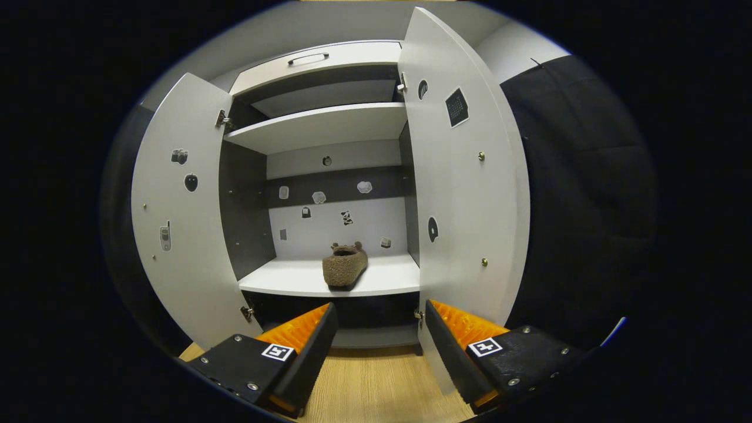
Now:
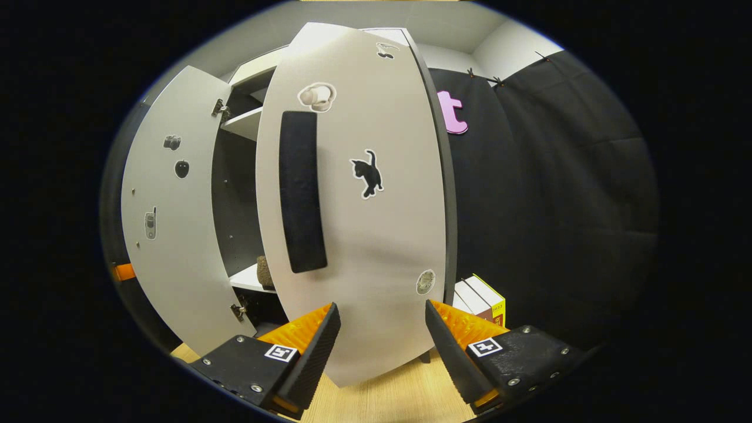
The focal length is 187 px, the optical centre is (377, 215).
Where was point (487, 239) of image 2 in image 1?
hidden
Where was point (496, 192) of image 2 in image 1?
hidden
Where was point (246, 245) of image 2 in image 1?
[251, 250]
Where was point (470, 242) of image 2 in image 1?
hidden
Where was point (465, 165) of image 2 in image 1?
hidden
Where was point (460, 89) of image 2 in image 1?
hidden
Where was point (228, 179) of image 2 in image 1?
[233, 189]
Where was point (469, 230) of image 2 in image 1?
hidden
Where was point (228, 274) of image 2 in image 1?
[237, 278]
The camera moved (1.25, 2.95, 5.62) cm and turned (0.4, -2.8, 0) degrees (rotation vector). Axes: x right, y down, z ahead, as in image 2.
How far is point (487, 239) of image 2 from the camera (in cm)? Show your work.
In image 1: hidden, so can't triangulate
Depth by eye ≈ 76.9 cm
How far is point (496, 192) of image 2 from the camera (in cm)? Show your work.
In image 1: hidden, so can't triangulate
Depth by eye ≈ 75.7 cm
